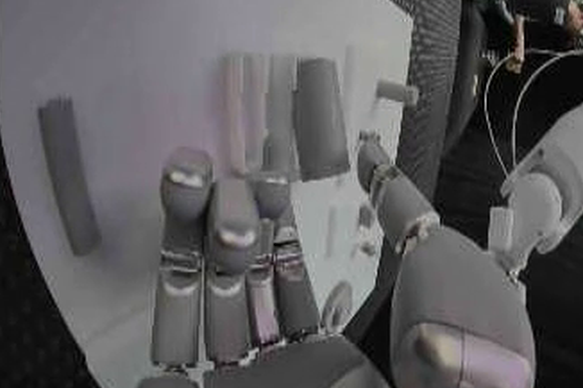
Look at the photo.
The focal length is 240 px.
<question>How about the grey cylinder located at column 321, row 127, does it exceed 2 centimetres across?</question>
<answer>Yep</answer>
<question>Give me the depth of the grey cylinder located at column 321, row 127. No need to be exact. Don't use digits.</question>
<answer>Fourteen centimetres</answer>
